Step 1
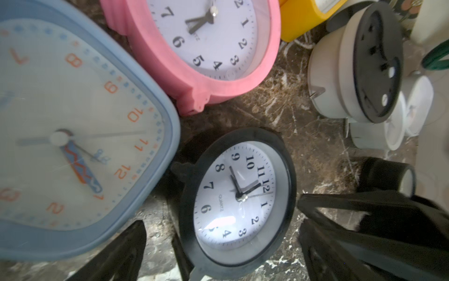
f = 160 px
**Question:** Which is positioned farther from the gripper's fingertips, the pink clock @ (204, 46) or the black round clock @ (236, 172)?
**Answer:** pink clock

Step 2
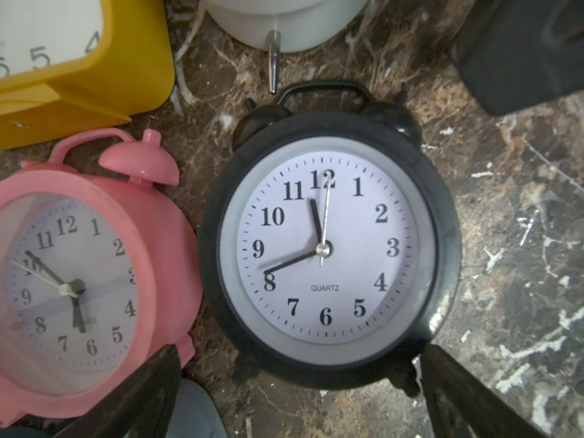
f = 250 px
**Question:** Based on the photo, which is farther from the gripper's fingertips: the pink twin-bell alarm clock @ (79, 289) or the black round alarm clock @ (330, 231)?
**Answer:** pink twin-bell alarm clock

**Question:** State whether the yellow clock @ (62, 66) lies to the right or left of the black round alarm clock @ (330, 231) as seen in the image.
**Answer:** left

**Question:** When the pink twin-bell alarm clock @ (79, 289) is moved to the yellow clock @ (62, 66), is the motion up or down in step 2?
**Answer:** up

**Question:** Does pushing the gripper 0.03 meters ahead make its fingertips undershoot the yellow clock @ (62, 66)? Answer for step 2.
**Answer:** yep

